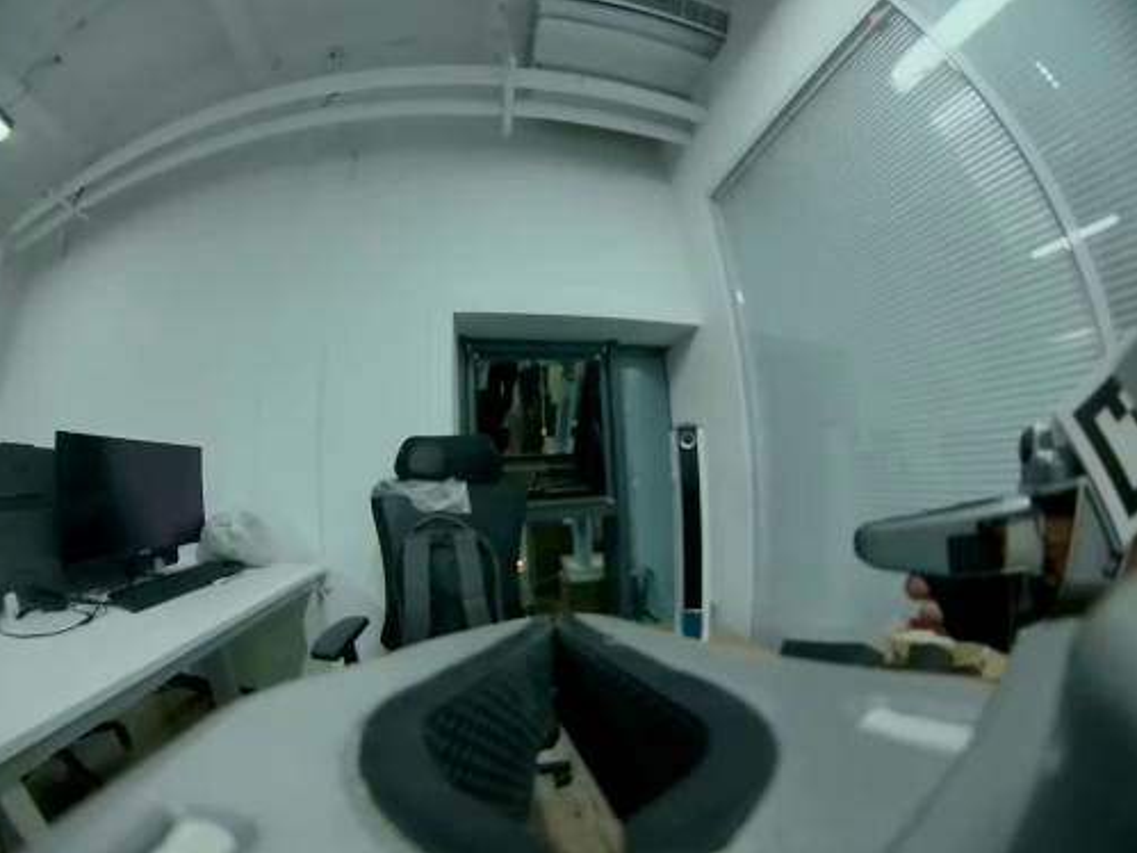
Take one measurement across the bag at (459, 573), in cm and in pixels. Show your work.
Actual size ≈ 27.3 cm
Opposite edges: (395, 583), (499, 568)
Size in pixels = sqrt((499 - 395)^2 + (583 - 568)^2) = 105 px
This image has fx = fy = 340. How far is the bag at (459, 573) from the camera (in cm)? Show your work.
Distance from the camera = focal length * actual size / size in pixels = 340 * 27.3 / 105 = 88.4 cm
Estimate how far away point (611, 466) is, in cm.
164.2
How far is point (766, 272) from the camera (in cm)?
110.1
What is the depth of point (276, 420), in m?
1.219
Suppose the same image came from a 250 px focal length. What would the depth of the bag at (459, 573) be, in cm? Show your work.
Distance from the camera = focal length * actual size / size in pixels = 250 * 27.3 / 105 = 65.0 cm
